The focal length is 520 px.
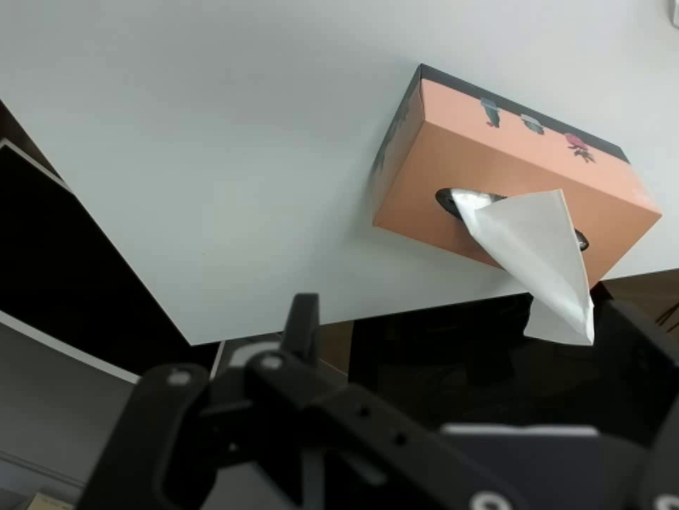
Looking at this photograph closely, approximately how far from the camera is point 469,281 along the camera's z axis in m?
0.682

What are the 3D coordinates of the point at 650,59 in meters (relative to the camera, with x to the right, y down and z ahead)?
(0.295, -0.185, 0.481)

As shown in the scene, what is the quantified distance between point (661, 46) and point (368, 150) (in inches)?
11.66

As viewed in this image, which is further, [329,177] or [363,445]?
[329,177]

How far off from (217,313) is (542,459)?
2.328ft

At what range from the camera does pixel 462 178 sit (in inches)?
17.42

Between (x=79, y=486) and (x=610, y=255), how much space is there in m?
1.186

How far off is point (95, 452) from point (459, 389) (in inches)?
34.70

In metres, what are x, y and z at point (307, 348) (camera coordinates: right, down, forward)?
(-0.008, 0.023, 0.128)

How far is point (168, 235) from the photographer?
674mm

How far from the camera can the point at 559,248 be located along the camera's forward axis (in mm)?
385

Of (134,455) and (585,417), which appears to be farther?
(585,417)

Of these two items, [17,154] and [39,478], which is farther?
[17,154]

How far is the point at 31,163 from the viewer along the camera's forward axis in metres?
1.332

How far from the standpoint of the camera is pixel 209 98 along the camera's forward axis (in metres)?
0.546

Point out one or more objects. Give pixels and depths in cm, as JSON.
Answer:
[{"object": "box", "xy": [417, 183], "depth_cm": 45.0}, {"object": "tissue", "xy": [530, 241], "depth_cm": 40.7}]

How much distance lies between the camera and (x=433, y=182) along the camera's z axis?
1.466ft

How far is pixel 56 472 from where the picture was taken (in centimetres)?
115.3
